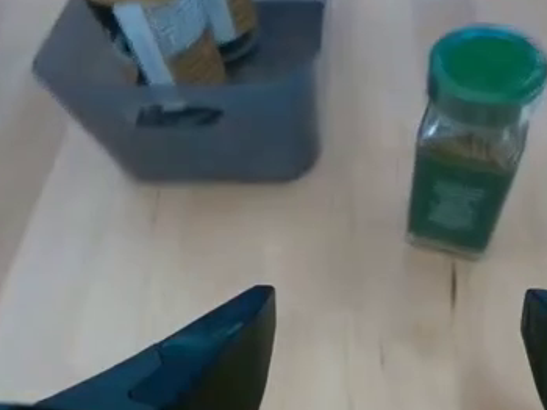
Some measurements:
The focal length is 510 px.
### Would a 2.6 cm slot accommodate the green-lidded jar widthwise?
no

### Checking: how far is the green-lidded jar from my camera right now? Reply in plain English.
Roughly 18.2 cm.

